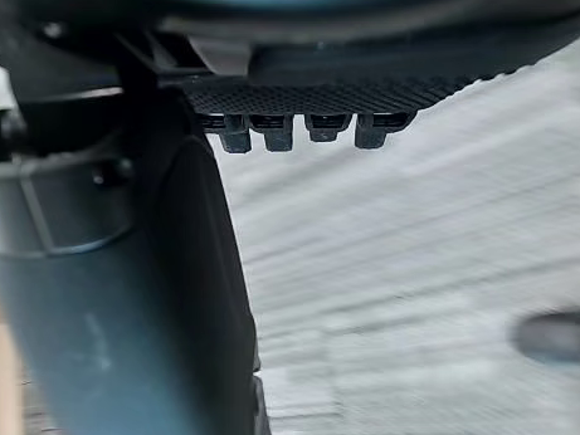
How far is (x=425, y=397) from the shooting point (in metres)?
0.571

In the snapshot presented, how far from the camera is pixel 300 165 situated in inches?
29.88

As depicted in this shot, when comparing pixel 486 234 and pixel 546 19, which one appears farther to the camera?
pixel 486 234

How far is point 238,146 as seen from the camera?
13.1 cm

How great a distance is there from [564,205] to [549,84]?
0.177m

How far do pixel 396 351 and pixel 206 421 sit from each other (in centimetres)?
60.2

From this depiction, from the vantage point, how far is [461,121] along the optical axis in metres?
0.597

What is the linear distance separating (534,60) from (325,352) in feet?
2.200

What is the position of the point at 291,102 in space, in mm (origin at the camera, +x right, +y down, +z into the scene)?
(0, -23, 79)

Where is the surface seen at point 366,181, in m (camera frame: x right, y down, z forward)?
(0.136, -0.064, 0.674)

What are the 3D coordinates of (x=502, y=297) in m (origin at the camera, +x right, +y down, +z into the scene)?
(0.306, 0.115, 0.532)

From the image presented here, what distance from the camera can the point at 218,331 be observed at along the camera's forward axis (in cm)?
6.4

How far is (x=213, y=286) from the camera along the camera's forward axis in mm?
63

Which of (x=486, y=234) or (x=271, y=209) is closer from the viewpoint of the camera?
(x=486, y=234)

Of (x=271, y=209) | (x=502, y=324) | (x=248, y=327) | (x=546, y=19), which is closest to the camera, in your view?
(x=546, y=19)

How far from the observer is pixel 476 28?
52 millimetres

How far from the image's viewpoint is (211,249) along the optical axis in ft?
0.210

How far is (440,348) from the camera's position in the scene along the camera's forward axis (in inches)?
22.39

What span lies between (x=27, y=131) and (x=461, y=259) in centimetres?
60.1

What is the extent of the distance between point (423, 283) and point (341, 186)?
227 mm

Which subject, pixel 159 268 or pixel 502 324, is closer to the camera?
pixel 159 268

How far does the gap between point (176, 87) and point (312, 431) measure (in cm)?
73.0

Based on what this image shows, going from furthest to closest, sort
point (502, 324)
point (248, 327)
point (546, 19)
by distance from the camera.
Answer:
point (502, 324) → point (248, 327) → point (546, 19)
